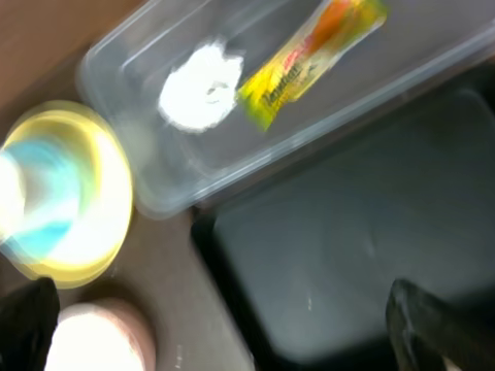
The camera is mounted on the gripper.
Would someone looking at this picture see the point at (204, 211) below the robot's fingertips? no
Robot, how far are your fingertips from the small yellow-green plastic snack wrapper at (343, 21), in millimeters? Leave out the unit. 252
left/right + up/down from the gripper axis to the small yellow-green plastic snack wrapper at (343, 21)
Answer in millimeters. right 97; up 79
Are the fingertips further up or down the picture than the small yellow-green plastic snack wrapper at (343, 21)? down
